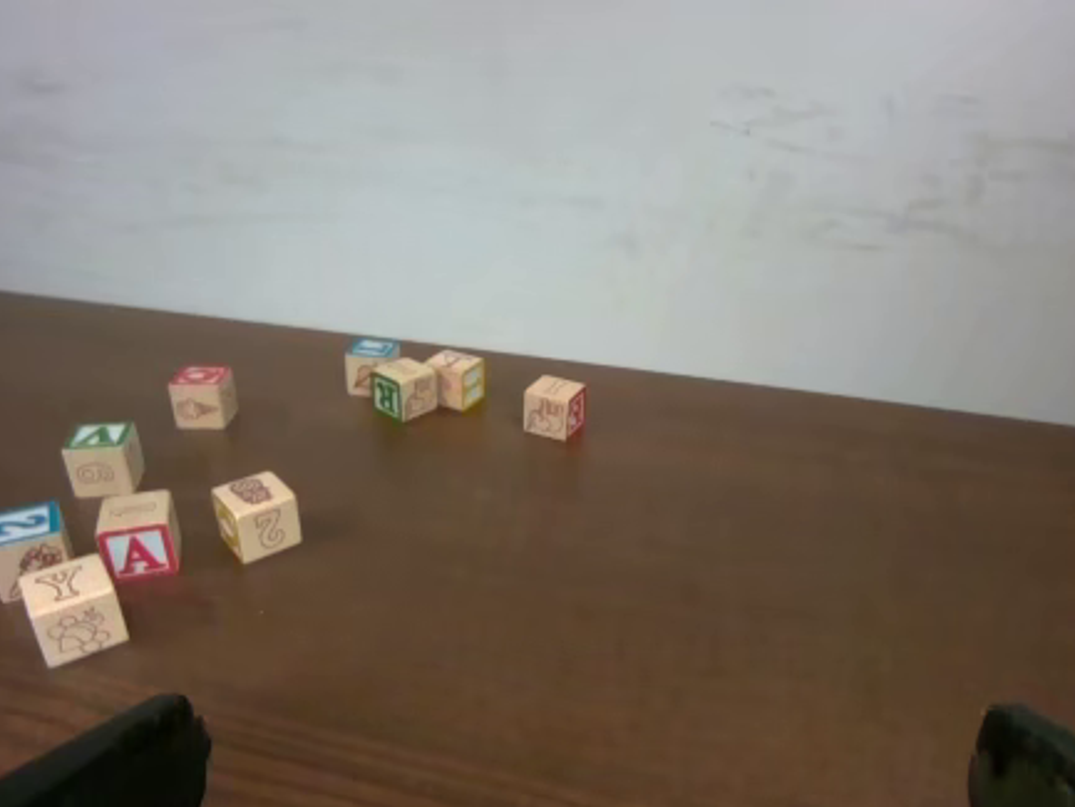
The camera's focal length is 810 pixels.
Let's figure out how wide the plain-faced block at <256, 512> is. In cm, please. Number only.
3.9
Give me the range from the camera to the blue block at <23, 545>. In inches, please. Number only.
13.8
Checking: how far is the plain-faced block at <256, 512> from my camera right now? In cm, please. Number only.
38.6
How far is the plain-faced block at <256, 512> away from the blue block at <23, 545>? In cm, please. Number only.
9.6
